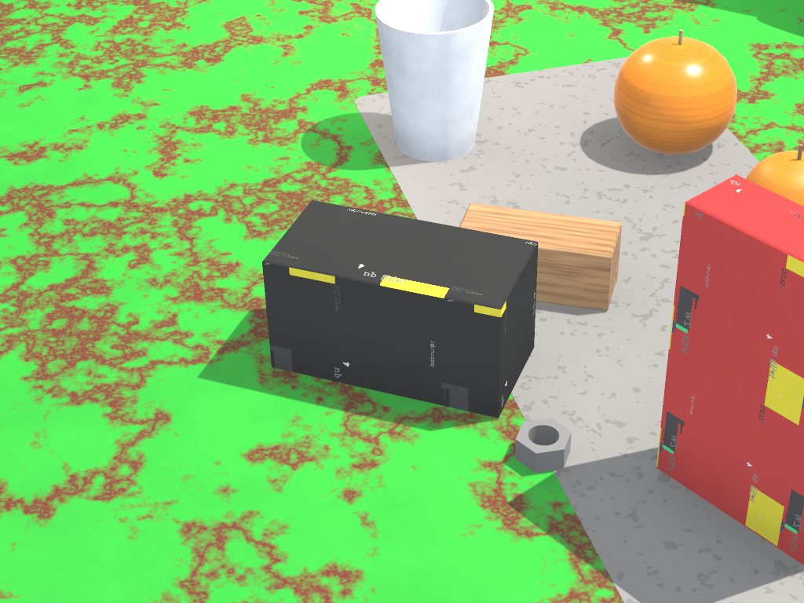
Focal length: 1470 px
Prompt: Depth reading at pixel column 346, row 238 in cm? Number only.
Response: 80.2

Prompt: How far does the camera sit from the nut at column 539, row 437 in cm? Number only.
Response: 76.7

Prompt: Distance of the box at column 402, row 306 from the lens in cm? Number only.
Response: 76.8

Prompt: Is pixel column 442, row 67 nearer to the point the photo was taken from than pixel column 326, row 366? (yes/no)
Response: no

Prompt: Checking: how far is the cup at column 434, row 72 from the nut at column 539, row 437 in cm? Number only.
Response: 30.1

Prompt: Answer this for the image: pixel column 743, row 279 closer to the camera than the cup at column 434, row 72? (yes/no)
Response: yes

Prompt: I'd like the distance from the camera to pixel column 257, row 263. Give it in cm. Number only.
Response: 91.5

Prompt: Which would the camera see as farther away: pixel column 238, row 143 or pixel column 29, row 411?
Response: pixel column 238, row 143

